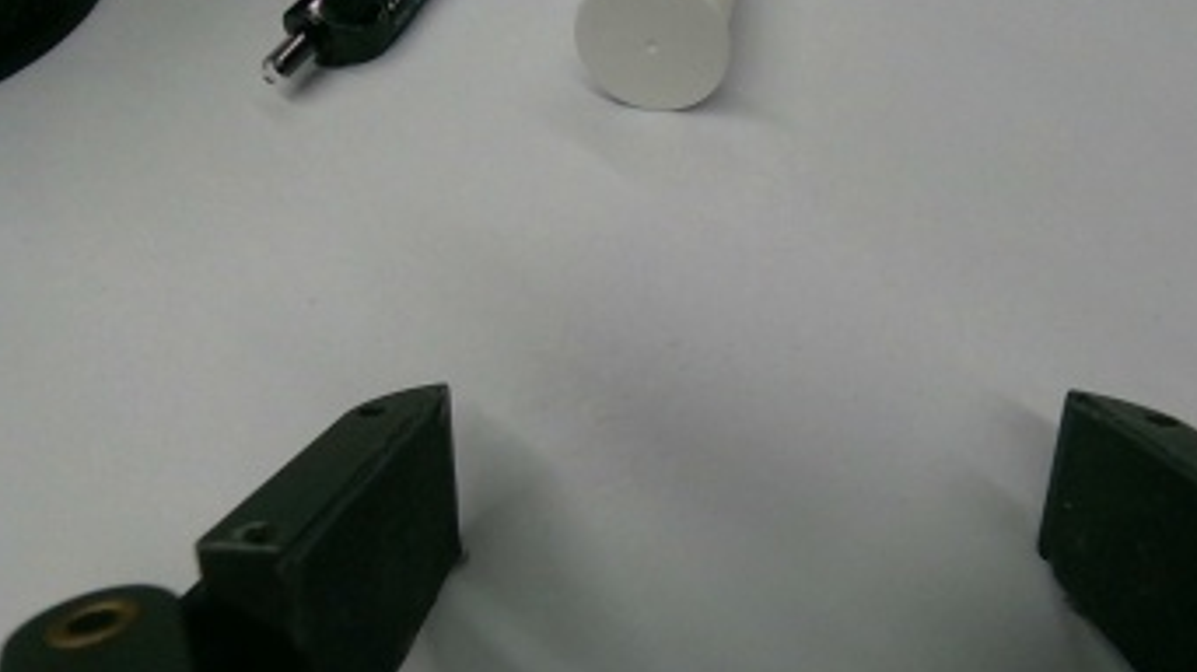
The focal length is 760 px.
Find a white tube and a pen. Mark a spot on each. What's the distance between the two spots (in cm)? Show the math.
White tube: at (656, 8), depth ≈ 12.2 cm
Pen: at (348, 19), depth ≈ 14.2 cm
Difference across the image ≈ 5.9 cm
Depth difference = 14.2 - 12.2 = 2.0 cm
Distance = √(difference across the image² + depth difference²) = √(5.9² + 2.0²) = 6.2 cm
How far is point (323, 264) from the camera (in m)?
0.12
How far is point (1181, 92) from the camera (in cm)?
14.1
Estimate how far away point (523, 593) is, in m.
0.09
